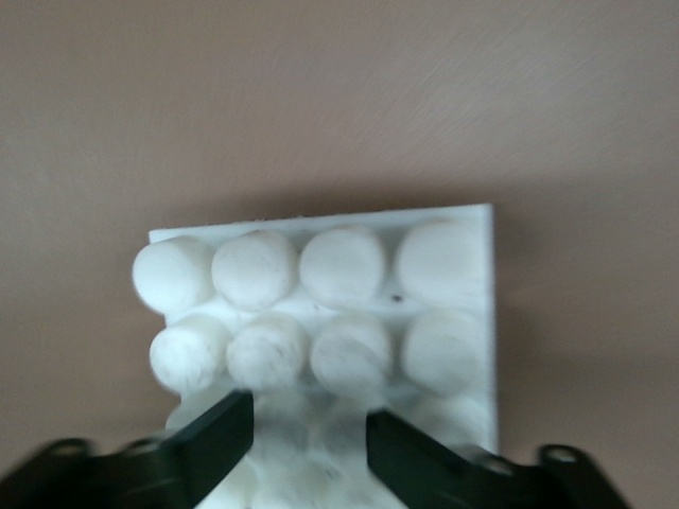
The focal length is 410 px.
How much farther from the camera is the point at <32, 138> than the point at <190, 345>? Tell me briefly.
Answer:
Approximately 1.4 inches.
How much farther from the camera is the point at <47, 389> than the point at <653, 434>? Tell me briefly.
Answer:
Approximately 2.0 inches.
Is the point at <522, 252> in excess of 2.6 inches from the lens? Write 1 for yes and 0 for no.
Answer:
1
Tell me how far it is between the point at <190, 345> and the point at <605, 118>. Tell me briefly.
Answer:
Close to 5.7 inches.
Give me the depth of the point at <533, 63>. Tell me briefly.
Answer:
Somewhere near 4.8 inches.
